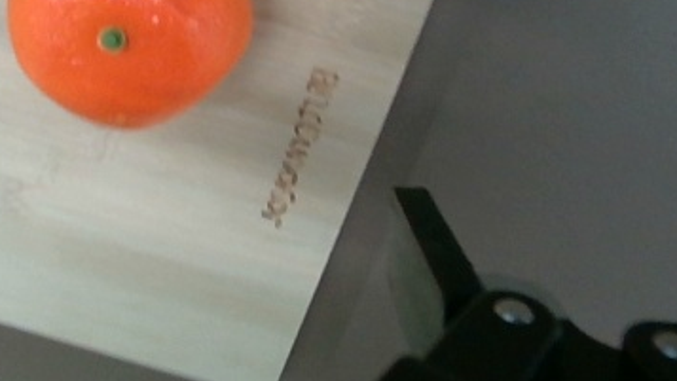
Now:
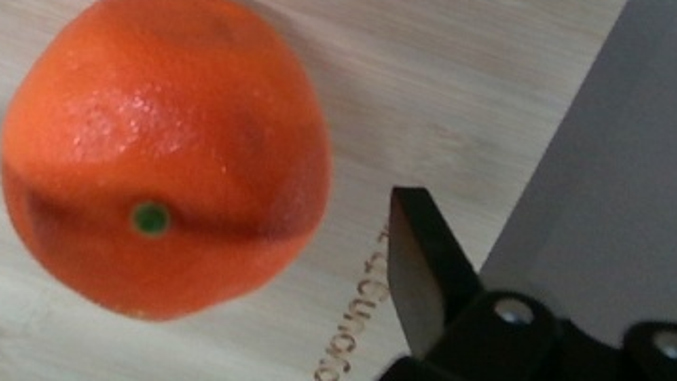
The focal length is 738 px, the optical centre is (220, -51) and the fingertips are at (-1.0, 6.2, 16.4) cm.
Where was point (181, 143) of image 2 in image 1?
out of view
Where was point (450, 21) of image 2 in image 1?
out of view
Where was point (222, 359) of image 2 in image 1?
[194, 196]
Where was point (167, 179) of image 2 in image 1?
[122, 11]
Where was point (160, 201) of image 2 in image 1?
[118, 26]
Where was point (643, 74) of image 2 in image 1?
out of view
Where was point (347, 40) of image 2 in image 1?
out of view
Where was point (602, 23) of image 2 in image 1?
out of view
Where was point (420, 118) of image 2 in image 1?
out of view
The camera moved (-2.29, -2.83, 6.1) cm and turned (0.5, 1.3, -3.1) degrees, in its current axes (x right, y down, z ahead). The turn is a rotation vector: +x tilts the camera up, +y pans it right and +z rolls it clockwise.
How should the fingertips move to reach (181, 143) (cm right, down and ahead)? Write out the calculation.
Match in image 1: out of view, so can't triangulate
Depth by eye: about 14.7 cm
Right of the camera = (x - centre x) * depth / focal length = (181 - 220) * 14.7 / 738 = -0.8 cm
Down from the camera = (y - centre y) * depth / focal length = (143 - (-51)) * 14.7 / 738 = 3.9 cm
From the fingertips = (right, down, depth) - fingertips = (-0.8, 3.9, 14.7) - (-1.0, 6.2, 16.4) = (0.2, -2.3, -1.7) cm
Between the fingers? no
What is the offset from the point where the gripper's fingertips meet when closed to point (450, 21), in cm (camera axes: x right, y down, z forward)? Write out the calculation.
Match in image 1: out of view, so can't triangulate
Depth by eye: about 19.3 cm
Right of the camera = (x - centre x) * depth / focal length = (450 - 220) * 19.3 / 738 = 6.0 cm
Down from the camera = (y - centre y) * depth / focal length = (21 - (-51)) * 19.3 / 738 = 1.9 cm
From the fingertips = (right, down, depth) - fingertips = (6.0, 1.9, 19.3) - (-1.0, 6.2, 16.4) = (7.0, -4.3, 2.9) cm
Between the fingers? no
